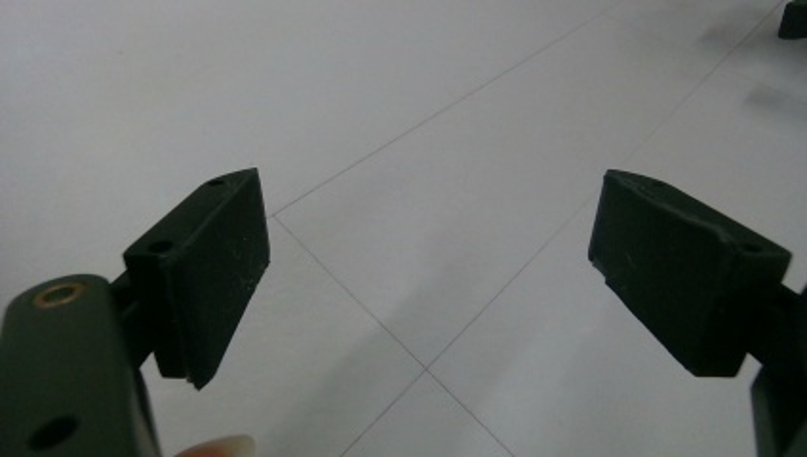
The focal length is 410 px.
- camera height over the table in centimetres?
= 14.6
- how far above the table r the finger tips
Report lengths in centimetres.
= 6.3
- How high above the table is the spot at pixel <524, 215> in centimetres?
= 0.0
